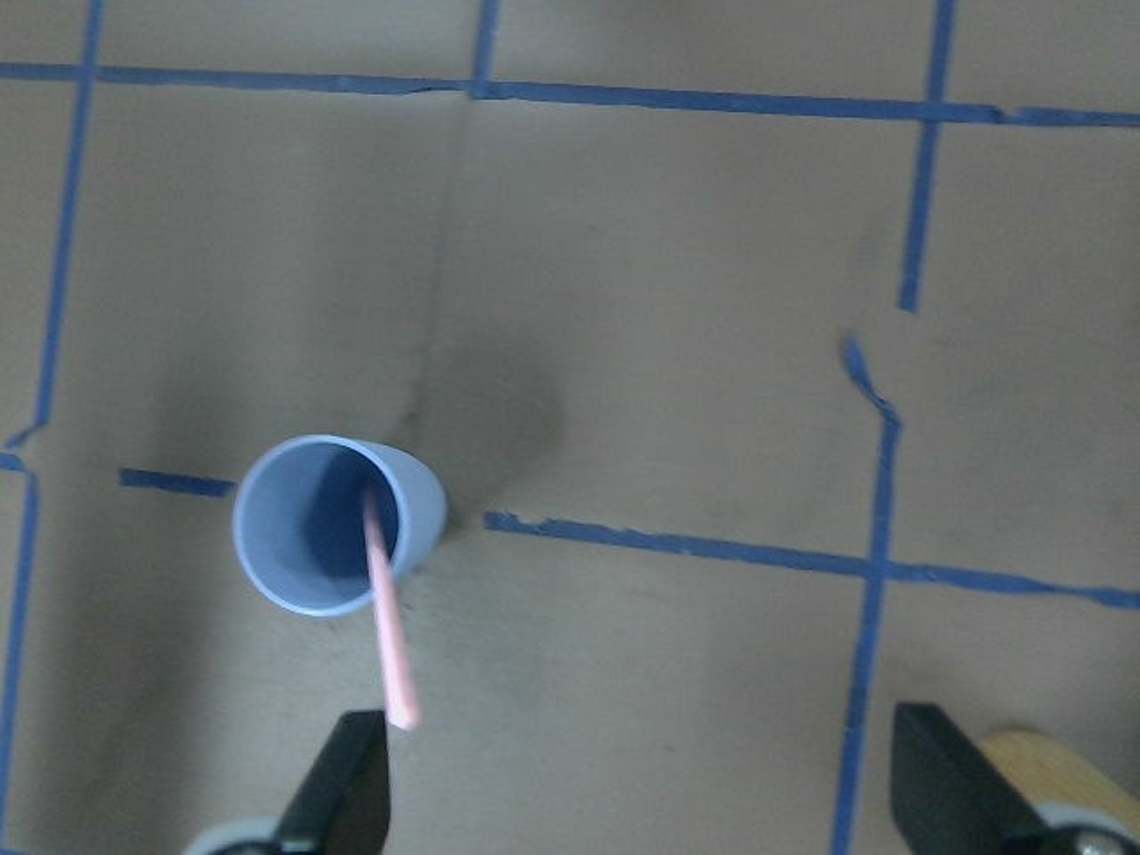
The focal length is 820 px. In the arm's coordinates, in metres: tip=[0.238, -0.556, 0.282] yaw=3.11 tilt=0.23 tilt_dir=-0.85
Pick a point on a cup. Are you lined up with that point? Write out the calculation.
Cup: at (298, 512)
Spot straight below the gripper: (683, 576)
Error right in the image ≈ -0.185 m
Error up in the image ≈ 0.037 m
Image right, in the arm's axes = (cos(yaw), sin(yaw)) = (cos(3.11), sin(3.11)) = (-1.000, 0.032)
Image up, in the arm's axes = (-sin(yaw), cos(yaw)) = (-0.032, -1.000)
Move = error right × image right + error up × image up = -0.185 × (-1.000, 0.032) + 0.037 × (-0.032, -1.000) = (0.184, -0.043) m
Target = tip + move = (0.238, -0.556) + (0.184, -0.043) = (0.422, -0.599) m
Distance to move = √(0.184² + (-0.043)²) = 0.189 m
Lined up (within 0.02 m)? 0.189 ≥ 0.02, so no
